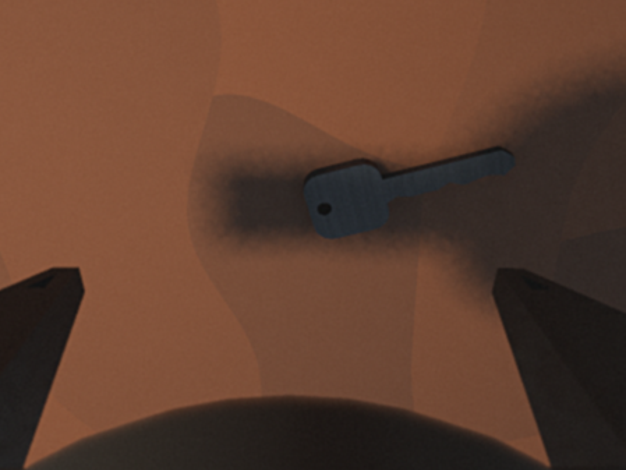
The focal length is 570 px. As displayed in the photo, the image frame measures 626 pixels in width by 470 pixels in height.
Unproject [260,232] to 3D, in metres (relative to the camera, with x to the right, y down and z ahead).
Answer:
(-0.015, -0.001, 0.159)

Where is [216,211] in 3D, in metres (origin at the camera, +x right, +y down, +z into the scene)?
(-0.026, -0.006, 0.154)

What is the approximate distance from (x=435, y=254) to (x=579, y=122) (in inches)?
2.01

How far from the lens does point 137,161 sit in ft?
0.47

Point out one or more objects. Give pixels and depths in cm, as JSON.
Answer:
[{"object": "key", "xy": [374, 190], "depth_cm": 14.8}]

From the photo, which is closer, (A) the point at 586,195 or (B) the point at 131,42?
(B) the point at 131,42

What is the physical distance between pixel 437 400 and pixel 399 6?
0.446 feet

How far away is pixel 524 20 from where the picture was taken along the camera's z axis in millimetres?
128

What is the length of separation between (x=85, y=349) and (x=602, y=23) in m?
0.17

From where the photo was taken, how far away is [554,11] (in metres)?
0.13

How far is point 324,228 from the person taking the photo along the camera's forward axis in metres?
0.15

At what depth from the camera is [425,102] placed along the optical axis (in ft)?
0.46

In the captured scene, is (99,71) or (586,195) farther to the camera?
(586,195)

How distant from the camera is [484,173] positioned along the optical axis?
0.15 metres

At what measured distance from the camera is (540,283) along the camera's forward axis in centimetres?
10.0

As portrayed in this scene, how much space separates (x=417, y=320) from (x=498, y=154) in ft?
0.20

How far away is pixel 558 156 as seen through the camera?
149 millimetres
